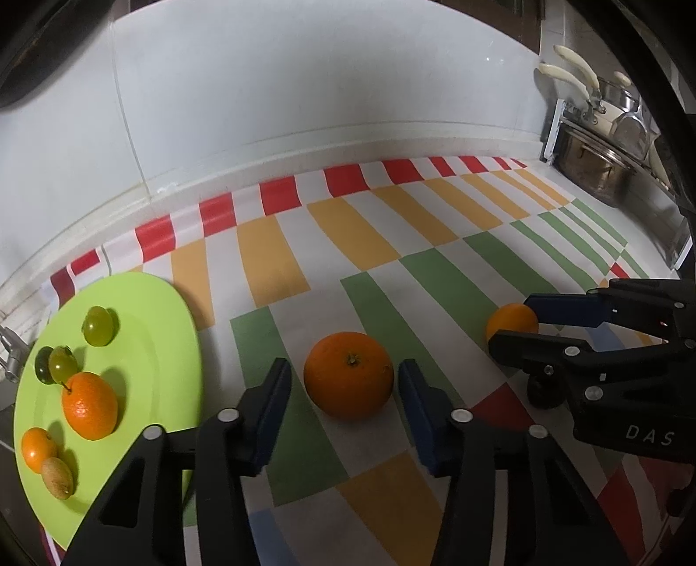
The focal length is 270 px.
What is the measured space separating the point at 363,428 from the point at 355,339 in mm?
45

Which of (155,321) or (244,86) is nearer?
(155,321)

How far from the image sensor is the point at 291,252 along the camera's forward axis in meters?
0.204

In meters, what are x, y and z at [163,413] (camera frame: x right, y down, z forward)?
(-0.095, 0.066, 0.102)

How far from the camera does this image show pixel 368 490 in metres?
0.093

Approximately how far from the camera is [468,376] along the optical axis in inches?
5.20

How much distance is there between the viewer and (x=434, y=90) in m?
0.276

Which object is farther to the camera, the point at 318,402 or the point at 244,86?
the point at 244,86

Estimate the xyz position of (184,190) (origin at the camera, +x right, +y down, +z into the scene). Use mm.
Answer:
(-158, -92, 216)

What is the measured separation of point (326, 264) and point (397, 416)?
11.7 cm

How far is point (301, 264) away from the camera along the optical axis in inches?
7.69

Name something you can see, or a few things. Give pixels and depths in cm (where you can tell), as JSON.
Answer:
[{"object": "large orange", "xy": [349, 374], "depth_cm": 10.4}, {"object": "metal pot", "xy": [593, 170]}, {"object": "cloth", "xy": [391, 244], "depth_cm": 21.1}, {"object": "green plate", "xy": [168, 349], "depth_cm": 12.6}]

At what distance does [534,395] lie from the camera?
10.9cm

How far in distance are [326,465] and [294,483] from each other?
0.058 ft

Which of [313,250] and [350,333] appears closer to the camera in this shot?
[350,333]

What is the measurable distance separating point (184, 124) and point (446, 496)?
330mm

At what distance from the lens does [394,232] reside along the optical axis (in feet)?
0.729

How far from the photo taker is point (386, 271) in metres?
0.190
